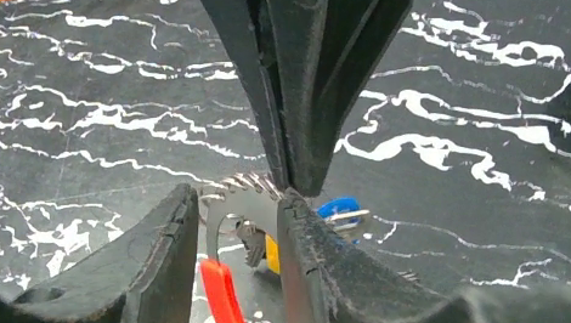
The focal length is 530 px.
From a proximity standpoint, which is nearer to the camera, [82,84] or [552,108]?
[552,108]

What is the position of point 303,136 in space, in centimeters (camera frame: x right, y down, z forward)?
(0.5, -0.8, 16.1)

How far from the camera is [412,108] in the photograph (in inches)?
13.84

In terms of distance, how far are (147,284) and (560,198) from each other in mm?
277

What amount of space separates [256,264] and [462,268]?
0.105 meters

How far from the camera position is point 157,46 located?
42.9 centimetres

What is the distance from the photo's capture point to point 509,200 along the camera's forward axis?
11.79 inches

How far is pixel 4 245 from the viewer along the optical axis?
315mm

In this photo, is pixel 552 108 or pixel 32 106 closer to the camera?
pixel 552 108

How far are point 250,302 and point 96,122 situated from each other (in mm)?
188

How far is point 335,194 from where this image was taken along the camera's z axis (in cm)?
31.4

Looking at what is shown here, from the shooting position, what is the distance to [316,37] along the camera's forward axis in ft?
0.448

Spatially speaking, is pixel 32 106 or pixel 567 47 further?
pixel 32 106

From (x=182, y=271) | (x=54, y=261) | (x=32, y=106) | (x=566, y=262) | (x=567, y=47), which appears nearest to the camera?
(x=182, y=271)

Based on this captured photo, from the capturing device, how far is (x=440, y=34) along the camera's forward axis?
15.61 inches

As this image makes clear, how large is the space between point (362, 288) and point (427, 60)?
0.329 m

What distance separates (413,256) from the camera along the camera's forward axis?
28.4 centimetres

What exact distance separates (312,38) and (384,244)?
6.98 inches

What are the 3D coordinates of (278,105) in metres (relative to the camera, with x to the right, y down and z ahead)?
(-0.002, -0.017, 0.158)

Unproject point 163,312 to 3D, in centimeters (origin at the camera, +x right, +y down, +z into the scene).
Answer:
(-2.0, 2.5, 8.7)

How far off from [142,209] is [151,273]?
0.249m

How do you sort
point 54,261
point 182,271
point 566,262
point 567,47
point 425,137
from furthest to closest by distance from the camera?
point 567,47
point 425,137
point 54,261
point 566,262
point 182,271

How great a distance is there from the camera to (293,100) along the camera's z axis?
0.500ft
